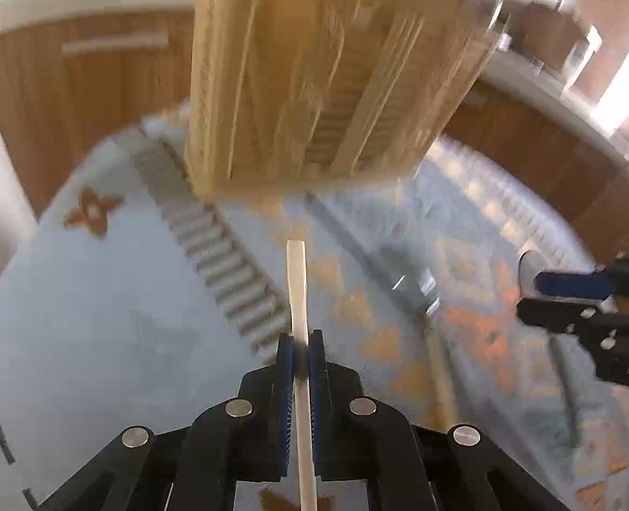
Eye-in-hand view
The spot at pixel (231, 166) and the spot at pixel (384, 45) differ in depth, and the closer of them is the spot at pixel (384, 45).
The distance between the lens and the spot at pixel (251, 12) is 11 cm.
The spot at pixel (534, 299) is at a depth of 16 cm.
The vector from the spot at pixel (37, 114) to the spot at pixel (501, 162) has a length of 83 cm.
